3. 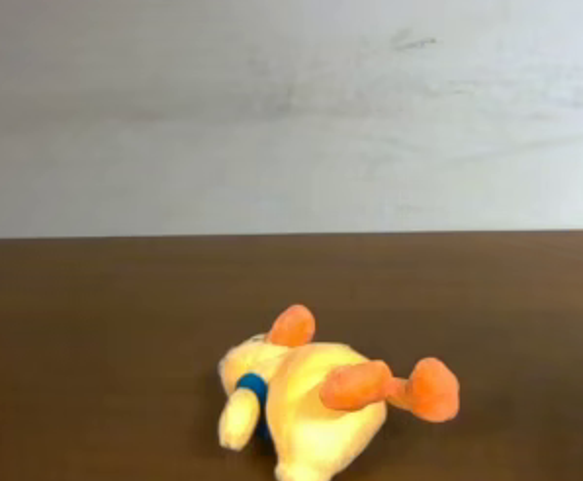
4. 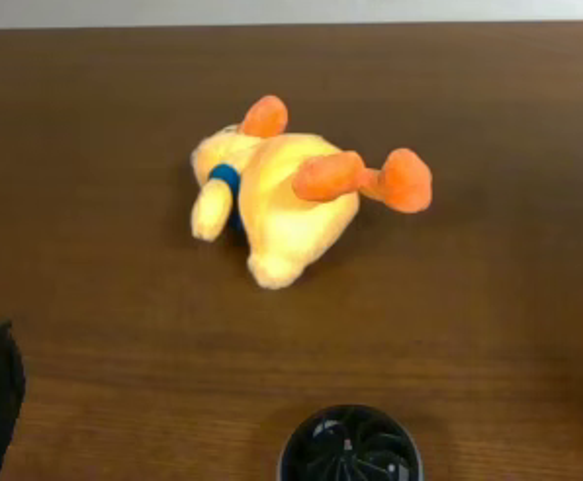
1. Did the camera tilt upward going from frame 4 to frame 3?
yes
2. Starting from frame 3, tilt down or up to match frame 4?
down
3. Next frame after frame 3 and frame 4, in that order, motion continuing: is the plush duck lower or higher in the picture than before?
higher
